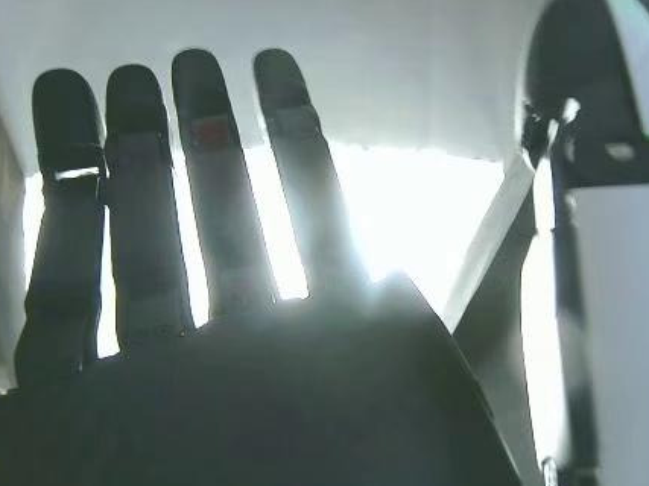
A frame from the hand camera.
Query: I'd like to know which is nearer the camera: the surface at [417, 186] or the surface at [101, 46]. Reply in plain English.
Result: That's the surface at [101, 46].
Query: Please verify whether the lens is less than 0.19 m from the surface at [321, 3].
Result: no
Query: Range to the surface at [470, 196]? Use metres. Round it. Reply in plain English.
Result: Roughly 0.51 m.
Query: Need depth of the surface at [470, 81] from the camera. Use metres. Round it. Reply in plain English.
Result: It's roughly 0.46 m from the lens.
